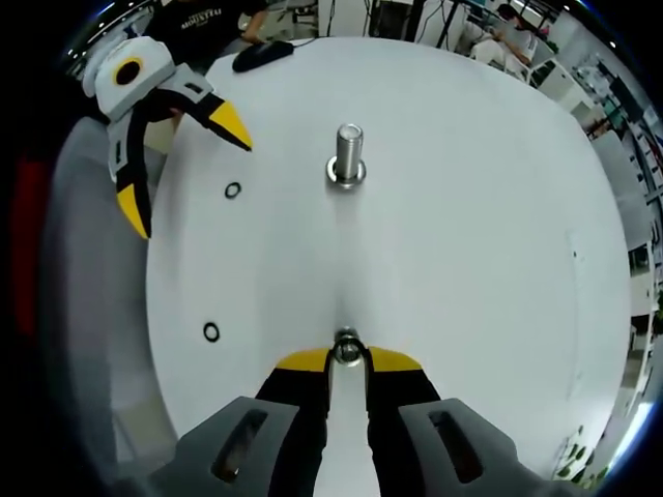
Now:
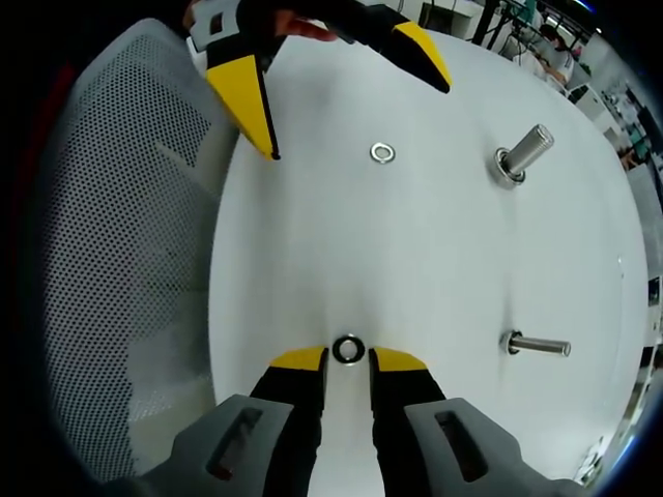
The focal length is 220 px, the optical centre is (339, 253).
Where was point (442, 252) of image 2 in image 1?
[268, 262]
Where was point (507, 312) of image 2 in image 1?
[339, 309]
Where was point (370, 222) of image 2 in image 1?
[220, 246]
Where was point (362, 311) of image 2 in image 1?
[216, 307]
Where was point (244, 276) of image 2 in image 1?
[161, 289]
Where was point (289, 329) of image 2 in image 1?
[183, 320]
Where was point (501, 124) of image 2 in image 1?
[369, 124]
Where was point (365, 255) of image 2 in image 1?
[216, 270]
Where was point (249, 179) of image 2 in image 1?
[161, 225]
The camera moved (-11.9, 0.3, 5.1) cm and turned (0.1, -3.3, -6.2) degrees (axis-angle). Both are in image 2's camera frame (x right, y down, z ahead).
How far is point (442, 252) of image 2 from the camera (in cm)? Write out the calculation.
Same point in image 1: (268, 262)
Lens distortion: too large to triangulate
Estimated depth ≈ 13.4 cm
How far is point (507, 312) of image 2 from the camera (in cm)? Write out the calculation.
Same point in image 1: (339, 309)
Lens distortion: too large to triangulate
Estimated depth ≈ 12.4 cm
